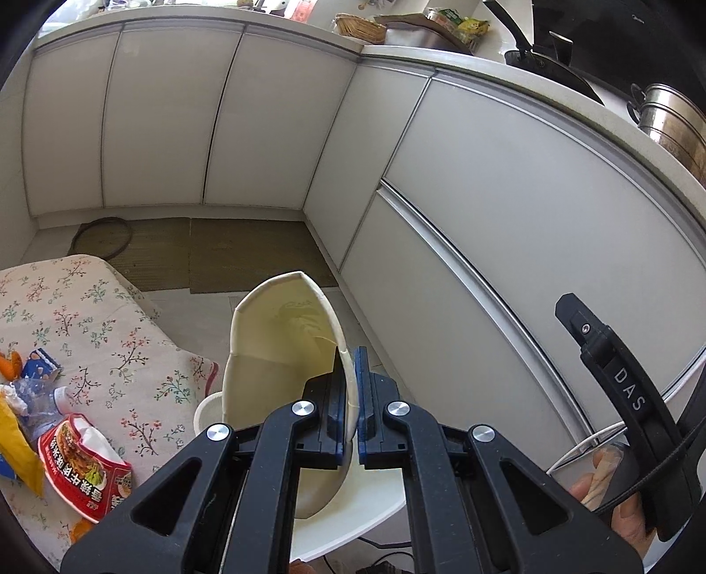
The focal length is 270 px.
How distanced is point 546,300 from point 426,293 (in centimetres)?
25.1

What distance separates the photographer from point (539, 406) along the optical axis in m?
0.331

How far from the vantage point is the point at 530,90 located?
28.0cm

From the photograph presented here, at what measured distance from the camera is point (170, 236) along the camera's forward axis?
30.52 inches

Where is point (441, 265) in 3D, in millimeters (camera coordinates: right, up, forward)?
(173, 46, 508)

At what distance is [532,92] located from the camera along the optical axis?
281 mm

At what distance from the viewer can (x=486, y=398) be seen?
42.0 centimetres

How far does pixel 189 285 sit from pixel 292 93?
671mm

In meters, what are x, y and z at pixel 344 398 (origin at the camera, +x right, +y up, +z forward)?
(-0.003, -0.035, 0.083)

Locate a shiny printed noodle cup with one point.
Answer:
[84, 463]

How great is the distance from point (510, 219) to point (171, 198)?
982mm

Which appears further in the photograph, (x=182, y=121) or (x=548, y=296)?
(x=182, y=121)

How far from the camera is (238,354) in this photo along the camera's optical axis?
116 mm

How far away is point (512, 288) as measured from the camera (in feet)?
1.267

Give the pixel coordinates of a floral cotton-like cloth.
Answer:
(102,335)

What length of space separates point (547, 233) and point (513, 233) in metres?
0.061

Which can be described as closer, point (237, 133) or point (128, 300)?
point (128, 300)

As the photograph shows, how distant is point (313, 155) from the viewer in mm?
894
